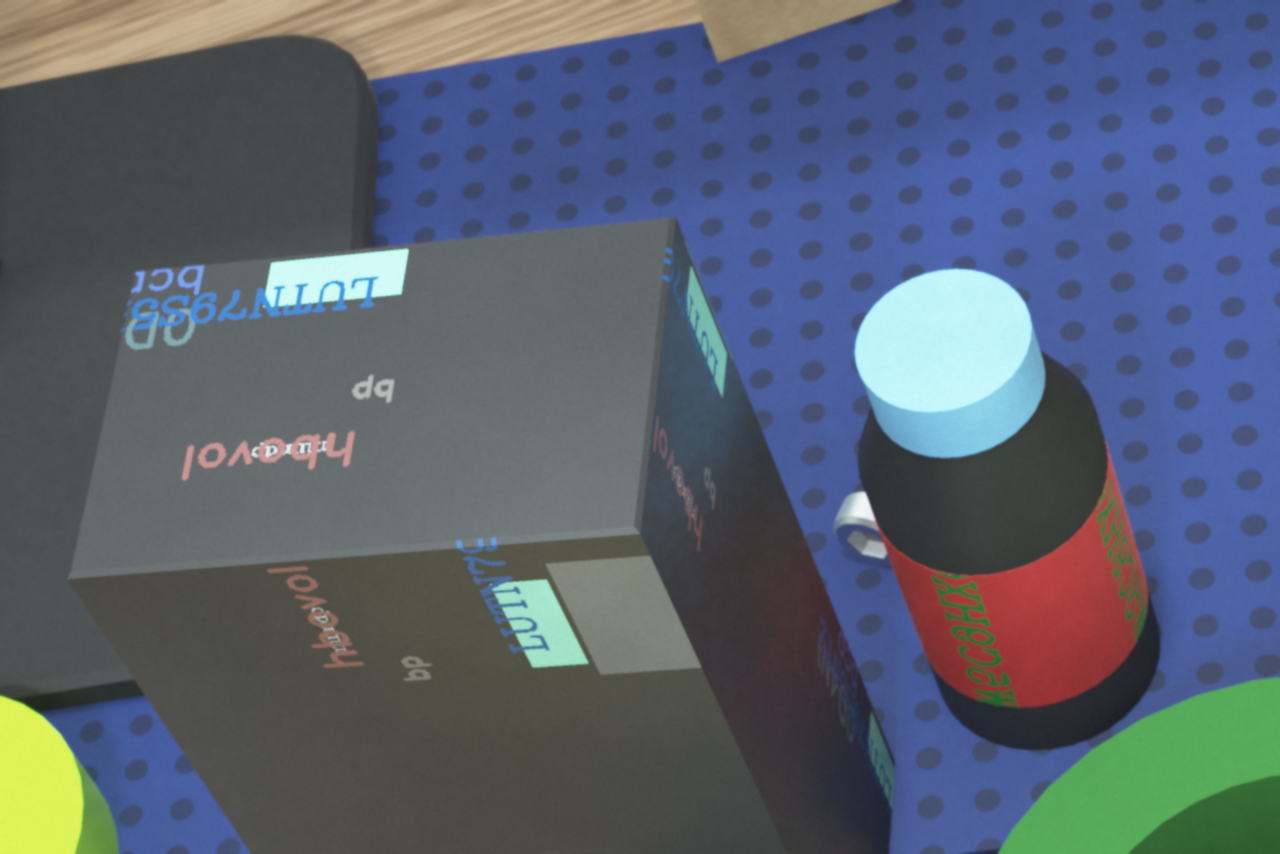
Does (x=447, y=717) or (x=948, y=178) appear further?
(x=948, y=178)

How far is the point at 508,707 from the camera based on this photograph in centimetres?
60.5

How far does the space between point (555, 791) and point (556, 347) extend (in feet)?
0.26

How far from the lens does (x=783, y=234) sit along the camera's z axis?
80.6 centimetres

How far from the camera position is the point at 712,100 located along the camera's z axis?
0.83 metres

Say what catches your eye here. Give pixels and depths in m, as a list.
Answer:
- box (472,558): 0.573 m

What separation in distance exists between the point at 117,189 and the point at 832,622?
0.796 feet

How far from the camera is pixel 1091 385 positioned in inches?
29.97

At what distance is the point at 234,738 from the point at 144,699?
0.16 metres

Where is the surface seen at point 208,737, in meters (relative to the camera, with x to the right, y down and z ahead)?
(-0.069, 0.050, 0.621)

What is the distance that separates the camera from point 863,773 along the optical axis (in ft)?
2.27

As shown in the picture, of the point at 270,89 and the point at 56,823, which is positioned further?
the point at 270,89

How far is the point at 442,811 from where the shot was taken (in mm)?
633

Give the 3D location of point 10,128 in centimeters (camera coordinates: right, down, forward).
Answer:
(-14.1, -6.7, 87.2)

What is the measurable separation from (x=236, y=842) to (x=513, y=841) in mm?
126

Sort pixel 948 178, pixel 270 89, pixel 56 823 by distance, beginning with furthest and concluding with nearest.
pixel 270 89, pixel 948 178, pixel 56 823

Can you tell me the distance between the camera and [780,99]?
82.9 cm

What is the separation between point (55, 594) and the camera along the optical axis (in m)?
0.79
